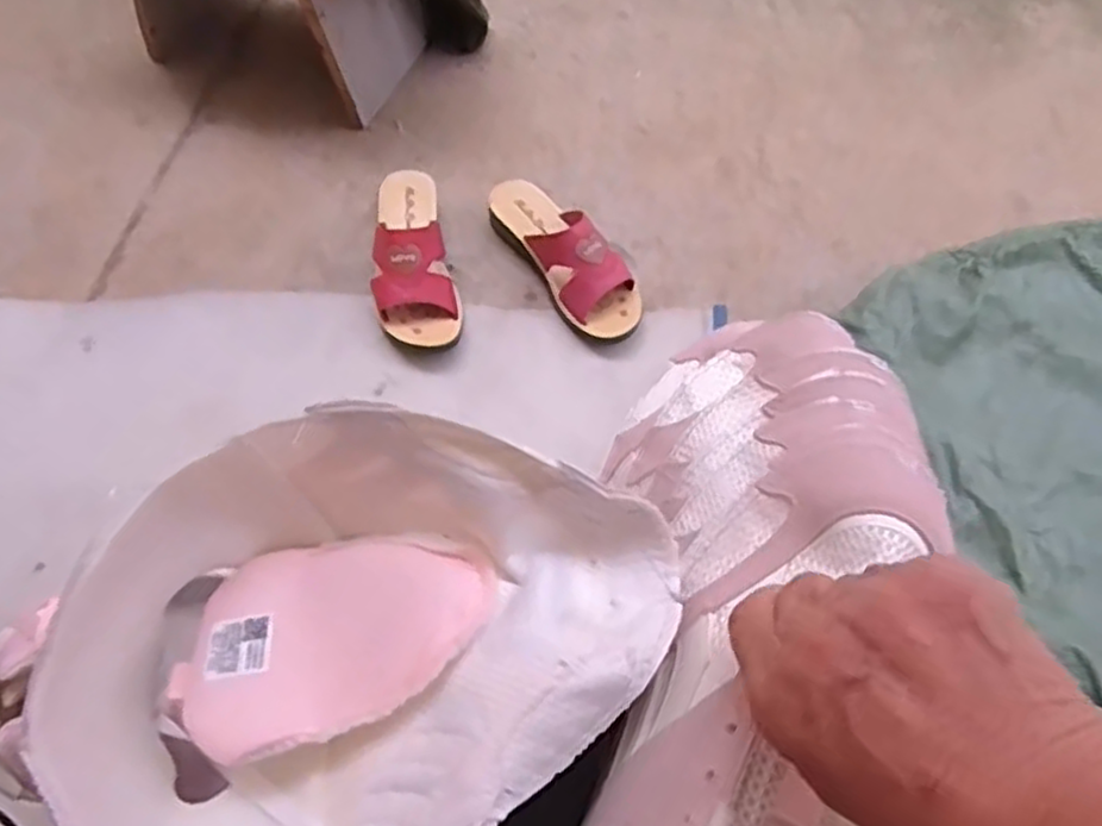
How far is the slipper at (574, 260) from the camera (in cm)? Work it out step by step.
Opposite edges: (508, 180), (628, 336)
Physical size across the line of sight ≈ 21.5 cm
Size in the image = √((628 − 508)² + (336 − 180)²) = 197 px
Focal length ≈ 860 px
Distance = focal length × physical size ÷ size in the image = 860 × 21.5 ÷ 197 = 93.9 cm
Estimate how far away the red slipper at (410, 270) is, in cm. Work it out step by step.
Opposite edges: (389, 173), (428, 349)
Physical size across the line of sight ≈ 19.4 cm
Size in the image = √((428 − 389)² + (349 − 173)²) = 180 px
Distance = focal length × physical size ÷ size in the image = 860 × 19.4 ÷ 180 = 92.7 cm
